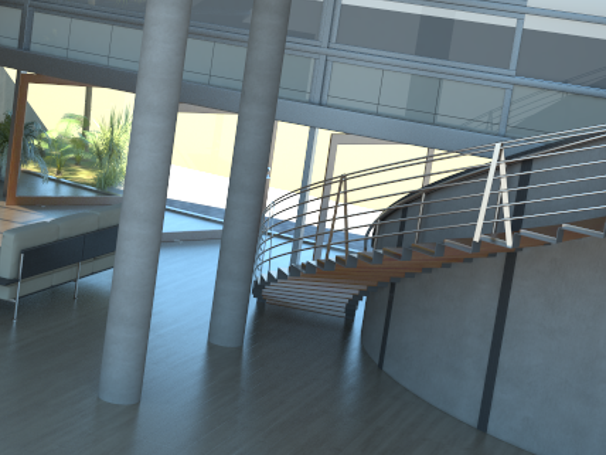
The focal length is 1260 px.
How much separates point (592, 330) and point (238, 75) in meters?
7.54

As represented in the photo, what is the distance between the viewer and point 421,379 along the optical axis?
12.4m

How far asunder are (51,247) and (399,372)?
153 inches

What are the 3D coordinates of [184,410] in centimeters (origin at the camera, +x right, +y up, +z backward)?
(-104, -159, -1106)

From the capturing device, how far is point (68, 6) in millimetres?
18069

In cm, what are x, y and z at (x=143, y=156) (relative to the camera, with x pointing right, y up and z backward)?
(-135, 60, -1054)

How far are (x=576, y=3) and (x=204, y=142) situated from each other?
5449 millimetres

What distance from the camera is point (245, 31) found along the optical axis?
16885 mm

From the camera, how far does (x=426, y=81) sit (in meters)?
16.1

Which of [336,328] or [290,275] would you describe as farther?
[336,328]

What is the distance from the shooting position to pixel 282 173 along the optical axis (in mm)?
25426

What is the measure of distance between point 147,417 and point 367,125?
6506 mm

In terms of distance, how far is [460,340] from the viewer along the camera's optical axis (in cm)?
1192

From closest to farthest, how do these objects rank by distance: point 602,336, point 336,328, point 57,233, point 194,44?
point 602,336 < point 57,233 < point 336,328 < point 194,44

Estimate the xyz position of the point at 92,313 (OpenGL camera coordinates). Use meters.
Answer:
(-2.27, -0.93, -13.54)

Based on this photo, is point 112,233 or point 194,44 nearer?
point 112,233

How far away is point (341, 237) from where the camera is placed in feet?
54.8

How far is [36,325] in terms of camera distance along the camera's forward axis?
42.1 feet

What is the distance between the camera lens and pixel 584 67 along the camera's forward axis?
15.6 metres

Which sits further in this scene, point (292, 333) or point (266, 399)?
point (292, 333)

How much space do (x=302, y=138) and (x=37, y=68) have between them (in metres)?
14.1

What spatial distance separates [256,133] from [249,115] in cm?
20

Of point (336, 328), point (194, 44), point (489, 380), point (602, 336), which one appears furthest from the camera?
point (194, 44)
